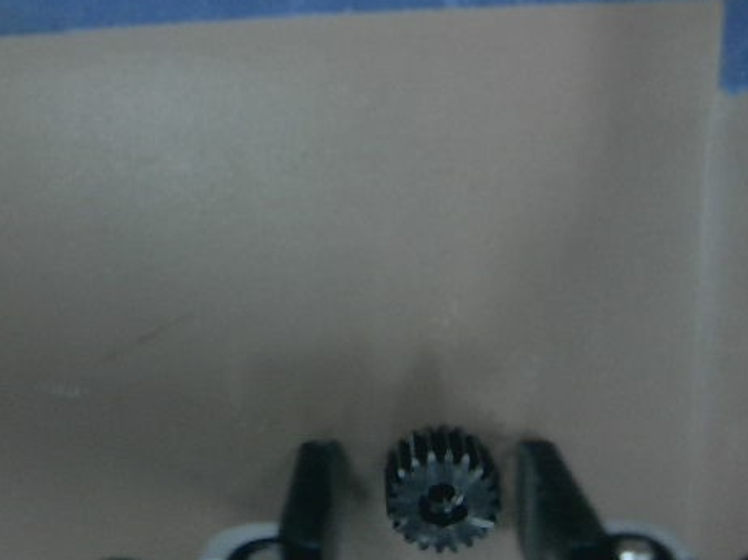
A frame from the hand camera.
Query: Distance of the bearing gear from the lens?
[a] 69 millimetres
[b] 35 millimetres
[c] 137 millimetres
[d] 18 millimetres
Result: [c] 137 millimetres
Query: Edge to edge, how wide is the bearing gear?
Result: 23 millimetres
